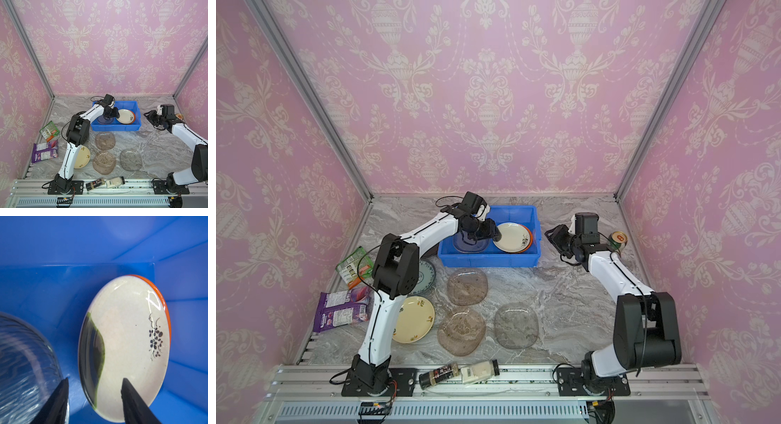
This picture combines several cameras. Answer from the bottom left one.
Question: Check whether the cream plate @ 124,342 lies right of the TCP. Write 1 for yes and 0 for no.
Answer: 1

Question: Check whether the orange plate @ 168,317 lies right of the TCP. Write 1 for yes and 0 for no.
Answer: 1

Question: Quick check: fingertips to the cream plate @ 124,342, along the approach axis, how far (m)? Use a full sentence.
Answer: In the gripper's forward direction, the gap from the tips to the cream plate @ 124,342 measures 0.060 meters.

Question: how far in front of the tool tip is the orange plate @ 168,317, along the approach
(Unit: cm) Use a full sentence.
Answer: The remaining forward travel before the fingers are even with the orange plate @ 168,317 is 9.7 centimeters.

